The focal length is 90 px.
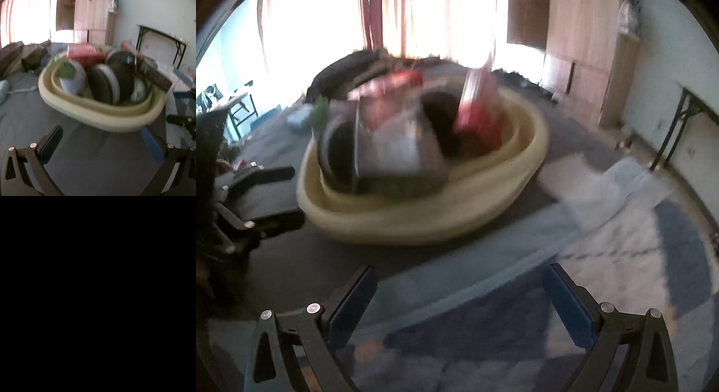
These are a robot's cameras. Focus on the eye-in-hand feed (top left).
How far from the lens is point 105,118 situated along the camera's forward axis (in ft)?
0.347

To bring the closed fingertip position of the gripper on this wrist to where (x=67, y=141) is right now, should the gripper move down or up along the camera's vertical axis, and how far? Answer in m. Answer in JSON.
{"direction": "down", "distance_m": 0.027}

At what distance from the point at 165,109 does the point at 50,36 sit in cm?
230.0

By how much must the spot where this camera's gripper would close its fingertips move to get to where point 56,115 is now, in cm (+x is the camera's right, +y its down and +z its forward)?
(-7.5, -0.6, 1.6)

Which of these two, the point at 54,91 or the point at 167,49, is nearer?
the point at 54,91

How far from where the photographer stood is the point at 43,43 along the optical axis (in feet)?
1.305

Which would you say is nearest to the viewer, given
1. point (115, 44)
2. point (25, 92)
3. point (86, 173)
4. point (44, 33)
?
point (86, 173)

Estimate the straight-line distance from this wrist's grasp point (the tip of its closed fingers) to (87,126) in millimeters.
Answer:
24

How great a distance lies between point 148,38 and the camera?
1503 millimetres

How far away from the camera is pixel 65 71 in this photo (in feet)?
0.374

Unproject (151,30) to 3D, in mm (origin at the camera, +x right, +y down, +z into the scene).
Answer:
(1017, -1304, 1219)

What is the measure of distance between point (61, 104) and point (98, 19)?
1903 millimetres

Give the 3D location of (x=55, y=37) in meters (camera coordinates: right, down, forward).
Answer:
(-1.000, -1.407, 1.651)

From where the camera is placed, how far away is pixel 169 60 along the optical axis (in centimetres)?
154.2

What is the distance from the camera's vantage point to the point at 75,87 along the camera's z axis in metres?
0.125

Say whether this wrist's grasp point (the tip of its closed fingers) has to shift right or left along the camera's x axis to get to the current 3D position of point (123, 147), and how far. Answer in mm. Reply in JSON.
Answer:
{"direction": "right", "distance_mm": 32}

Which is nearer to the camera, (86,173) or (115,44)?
(86,173)

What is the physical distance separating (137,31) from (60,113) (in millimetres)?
2179

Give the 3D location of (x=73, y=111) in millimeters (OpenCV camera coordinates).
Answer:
(-31, 17, 114)

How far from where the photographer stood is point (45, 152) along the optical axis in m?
0.060

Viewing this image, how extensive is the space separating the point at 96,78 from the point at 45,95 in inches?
3.25

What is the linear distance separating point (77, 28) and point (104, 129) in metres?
2.142

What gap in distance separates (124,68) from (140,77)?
32 mm

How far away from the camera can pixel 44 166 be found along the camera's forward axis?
0.086 m

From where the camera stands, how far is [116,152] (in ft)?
0.370

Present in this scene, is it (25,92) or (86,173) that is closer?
(86,173)

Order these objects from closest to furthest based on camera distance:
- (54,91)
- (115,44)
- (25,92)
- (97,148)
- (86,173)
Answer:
(86,173) → (97,148) → (54,91) → (25,92) → (115,44)
